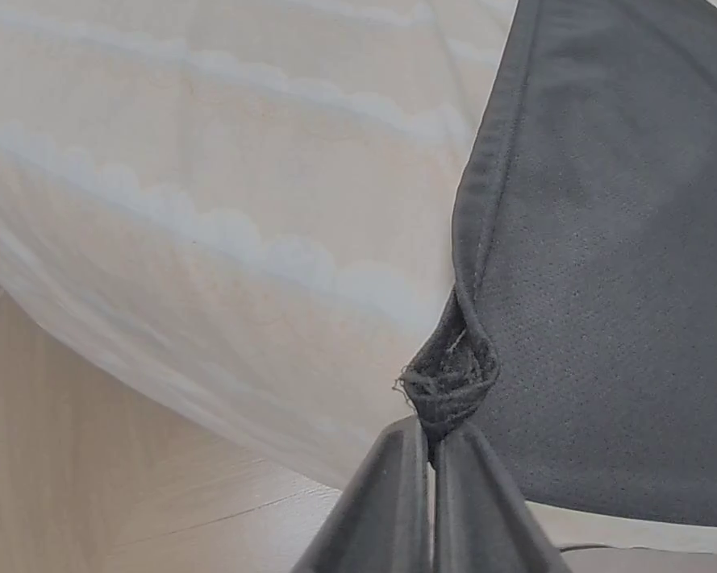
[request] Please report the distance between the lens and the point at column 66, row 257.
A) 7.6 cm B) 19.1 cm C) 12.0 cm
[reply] B)
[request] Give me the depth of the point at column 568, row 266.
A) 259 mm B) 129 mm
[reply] B)
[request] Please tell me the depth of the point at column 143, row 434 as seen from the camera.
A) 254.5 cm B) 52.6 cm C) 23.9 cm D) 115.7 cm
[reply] B)
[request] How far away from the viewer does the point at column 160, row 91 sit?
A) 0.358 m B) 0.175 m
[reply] B)
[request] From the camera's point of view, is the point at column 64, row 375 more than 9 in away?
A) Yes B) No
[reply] A)
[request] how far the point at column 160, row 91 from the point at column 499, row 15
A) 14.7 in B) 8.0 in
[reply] B)
